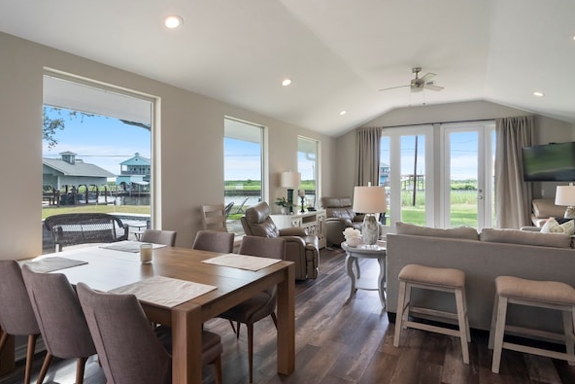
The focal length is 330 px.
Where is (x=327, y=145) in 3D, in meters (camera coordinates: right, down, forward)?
(0.96, -1.11, 7.75)

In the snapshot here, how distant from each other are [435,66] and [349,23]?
1.92m

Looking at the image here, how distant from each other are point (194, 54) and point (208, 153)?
52.8 inches

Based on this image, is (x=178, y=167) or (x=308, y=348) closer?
(x=308, y=348)

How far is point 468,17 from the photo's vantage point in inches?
126

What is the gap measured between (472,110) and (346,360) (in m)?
6.21

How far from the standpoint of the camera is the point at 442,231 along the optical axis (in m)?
2.85

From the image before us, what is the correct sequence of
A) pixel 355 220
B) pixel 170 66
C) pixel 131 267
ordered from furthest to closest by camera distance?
1. pixel 355 220
2. pixel 170 66
3. pixel 131 267

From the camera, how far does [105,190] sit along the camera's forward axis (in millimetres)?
3359

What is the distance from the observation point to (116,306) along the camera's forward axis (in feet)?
4.50

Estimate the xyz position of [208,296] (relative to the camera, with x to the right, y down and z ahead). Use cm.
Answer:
(-38, 51, 160)

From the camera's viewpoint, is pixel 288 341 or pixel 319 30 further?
pixel 319 30

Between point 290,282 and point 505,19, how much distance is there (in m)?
3.09

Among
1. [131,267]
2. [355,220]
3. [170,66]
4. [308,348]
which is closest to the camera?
[131,267]

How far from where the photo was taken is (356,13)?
318 cm

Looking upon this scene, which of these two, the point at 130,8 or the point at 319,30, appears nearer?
the point at 130,8

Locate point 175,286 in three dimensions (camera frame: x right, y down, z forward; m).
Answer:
(-0.60, 0.50, 1.76)

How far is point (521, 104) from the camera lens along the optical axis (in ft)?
19.0

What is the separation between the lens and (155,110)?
3.70m

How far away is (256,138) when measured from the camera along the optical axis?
554cm

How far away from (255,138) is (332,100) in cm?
154

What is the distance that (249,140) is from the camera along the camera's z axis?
536cm

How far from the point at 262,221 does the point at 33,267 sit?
2.67m
